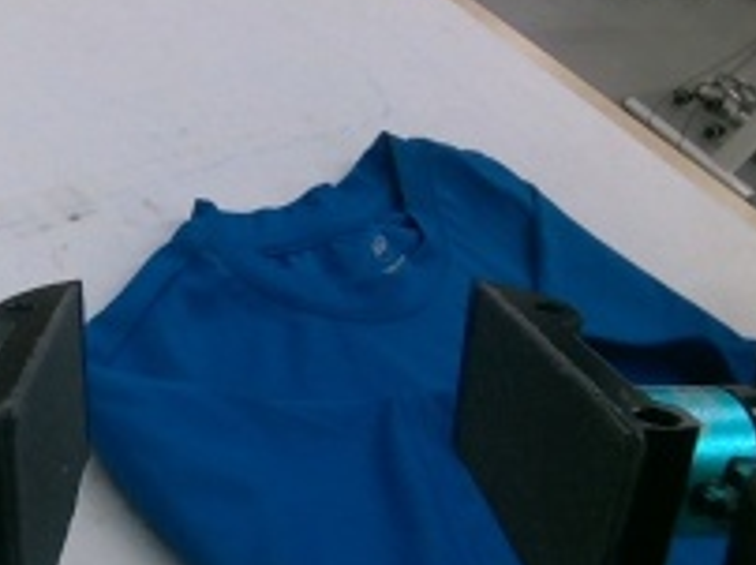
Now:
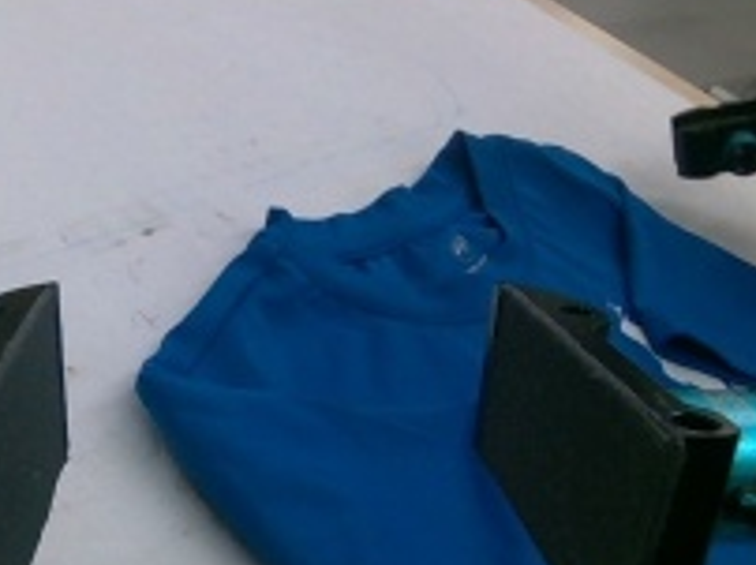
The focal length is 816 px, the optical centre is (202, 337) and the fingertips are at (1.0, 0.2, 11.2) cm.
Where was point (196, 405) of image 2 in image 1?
[115, 395]
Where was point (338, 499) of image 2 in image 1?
[250, 491]
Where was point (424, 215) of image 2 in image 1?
[347, 213]
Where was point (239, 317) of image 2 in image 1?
[161, 307]
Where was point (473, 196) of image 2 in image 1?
[395, 197]
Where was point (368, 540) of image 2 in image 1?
[277, 531]
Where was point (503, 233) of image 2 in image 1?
[421, 234]
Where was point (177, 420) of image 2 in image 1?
[96, 410]
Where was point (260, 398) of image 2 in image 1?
[178, 389]
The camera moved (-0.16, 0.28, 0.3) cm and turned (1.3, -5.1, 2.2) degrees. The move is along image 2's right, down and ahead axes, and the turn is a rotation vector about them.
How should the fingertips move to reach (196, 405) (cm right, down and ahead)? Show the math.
In image 1: (115, 395)
Lens distortion: small
Corrected for the turn = (115, 395) rotated by (-1.3, 5.1, -2.2) degrees = (190, 415)
Shift in y = 415 - 405 = 10 px
Pixels from centre = 415 - 337 = 78 px
Depth = (focal length · move down - pixels from centre · move ahead) / shift = (816 · 0.28 - 78 · 0.3) / 10 = (228.48 - 23.4) / 10 = 205.08 / 10 = 20.5 cm
Right of the camera = (x - centre x) · depth / focal length = (196 - 202) · 20.5 / 816 = -0.2 cm
Down from the camera = (y - centre y) · depth / focal length = (405 - 337) · 20.5 / 816 = 1.7 cm
Offset = (right, down, depth) - fingertips = (-0.2, 1.7, 20.5) - (1.0, 0.2, 11.2) = (-1.2, 1.5, 9.3) cm
Would closing now pinch that exact spot? no
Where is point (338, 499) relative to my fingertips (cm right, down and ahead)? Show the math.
In image 1: (250, 491)
Lens distortion: small
Corrected for the turn = (250, 491) rotated by (-1.3, 5.1, -2.2) degrees = (330, 508)
Shift in y = 508 - 499 = 9 px, too small to triangulate
Estimated depth ≈ 20.6 cm
Right of the camera = (x - centre x) · depth / focal length = (338 - 202) · 20.6 / 816 = 3.4 cm
Down from the camera = (y - centre y) · depth / focal length = (499 - 337) · 20.6 / 816 = 4.1 cm
Offset = (right, down, depth) - fingertips = (3.4, 4.1, 20.6) - (1.0, 0.2, 11.2) = (2.4, 3.9, 9.4) cm
Would closing now pinch that exact spot? no
